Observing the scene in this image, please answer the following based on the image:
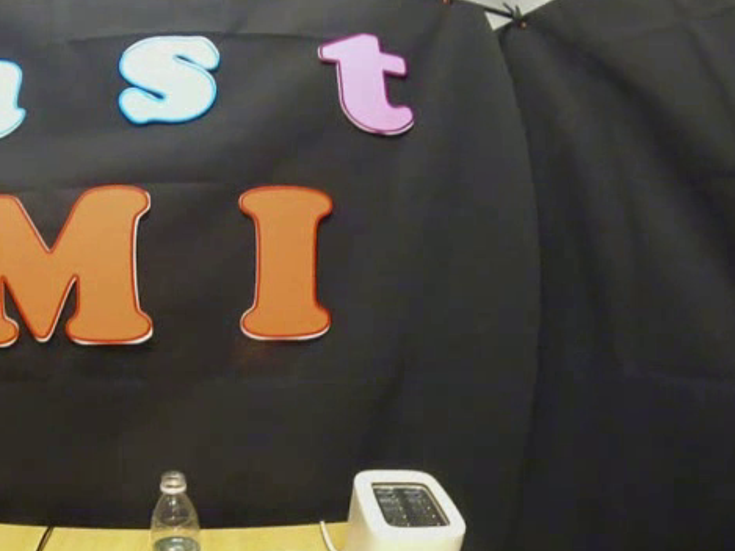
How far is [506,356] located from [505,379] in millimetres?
55

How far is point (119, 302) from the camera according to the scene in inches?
30.69

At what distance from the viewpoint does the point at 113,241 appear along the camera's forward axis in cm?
78.7

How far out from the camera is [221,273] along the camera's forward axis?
86.1 centimetres

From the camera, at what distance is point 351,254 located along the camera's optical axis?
951 millimetres

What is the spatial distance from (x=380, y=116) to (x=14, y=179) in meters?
0.717

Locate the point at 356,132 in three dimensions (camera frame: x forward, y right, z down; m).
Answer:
(0.981, -0.004, -0.326)

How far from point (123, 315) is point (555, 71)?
3.695 feet

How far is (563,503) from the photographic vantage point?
2.969 feet

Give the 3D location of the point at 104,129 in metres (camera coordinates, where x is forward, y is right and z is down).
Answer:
(0.804, -0.448, -0.332)

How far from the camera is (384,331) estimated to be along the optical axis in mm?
958

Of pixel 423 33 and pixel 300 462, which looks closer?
pixel 300 462

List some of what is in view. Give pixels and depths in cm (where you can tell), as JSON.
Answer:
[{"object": "white toaster", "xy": [403, 543], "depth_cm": 51.3}, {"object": "water bottle", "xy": [176, 543]}]

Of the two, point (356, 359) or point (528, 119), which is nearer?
point (356, 359)

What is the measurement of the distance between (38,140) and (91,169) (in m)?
0.131

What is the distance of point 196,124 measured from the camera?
2.850 ft

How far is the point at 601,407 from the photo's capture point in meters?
0.905

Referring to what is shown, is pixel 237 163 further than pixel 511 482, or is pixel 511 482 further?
pixel 511 482
